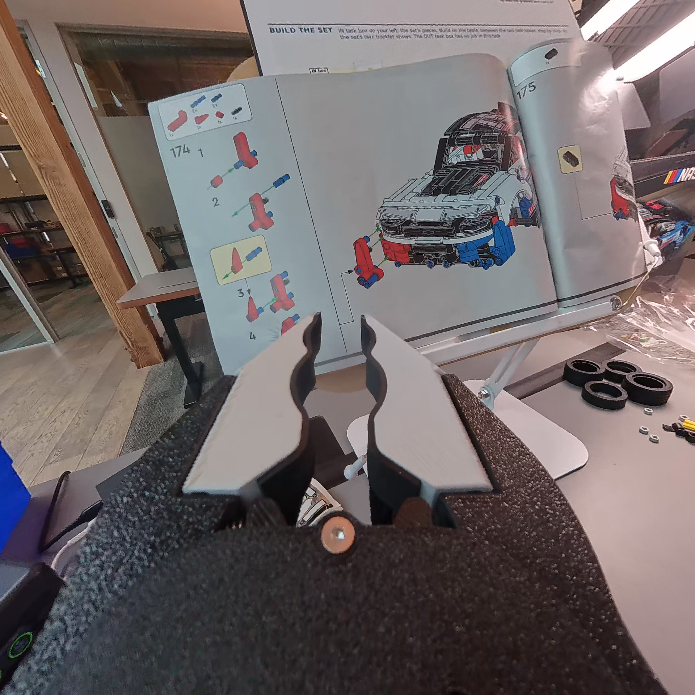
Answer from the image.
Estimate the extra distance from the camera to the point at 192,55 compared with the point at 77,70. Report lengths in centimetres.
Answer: 39
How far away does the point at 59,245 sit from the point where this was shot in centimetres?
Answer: 436
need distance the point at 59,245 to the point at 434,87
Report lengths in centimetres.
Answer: 617
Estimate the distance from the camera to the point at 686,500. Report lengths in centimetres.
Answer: 25
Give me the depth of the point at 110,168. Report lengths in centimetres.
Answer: 269
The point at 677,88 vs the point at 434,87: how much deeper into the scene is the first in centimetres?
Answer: 22
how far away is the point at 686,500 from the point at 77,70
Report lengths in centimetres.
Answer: 422
